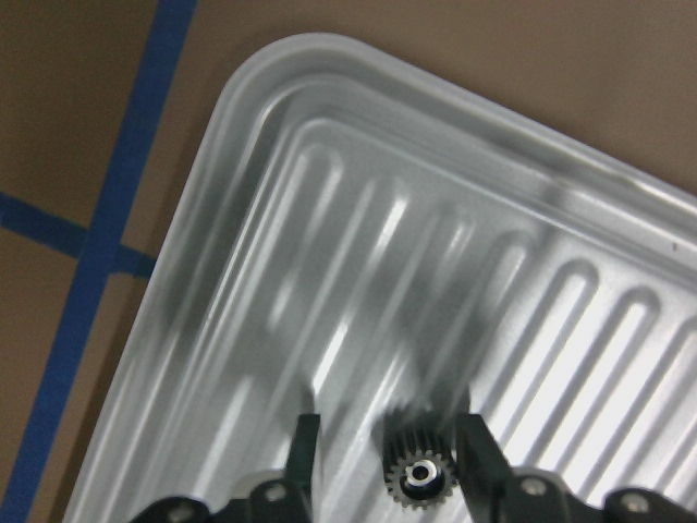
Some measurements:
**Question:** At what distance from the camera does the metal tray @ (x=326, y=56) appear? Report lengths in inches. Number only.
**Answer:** 5.1

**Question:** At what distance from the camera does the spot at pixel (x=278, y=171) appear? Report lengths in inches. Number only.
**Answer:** 5.6

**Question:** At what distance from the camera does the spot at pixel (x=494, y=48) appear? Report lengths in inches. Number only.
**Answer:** 5.4

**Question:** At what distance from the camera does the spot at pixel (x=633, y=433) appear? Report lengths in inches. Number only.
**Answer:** 6.1

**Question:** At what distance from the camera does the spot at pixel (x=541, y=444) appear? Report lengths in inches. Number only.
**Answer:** 6.2

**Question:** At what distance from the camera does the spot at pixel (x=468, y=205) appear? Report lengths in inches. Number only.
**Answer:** 5.6

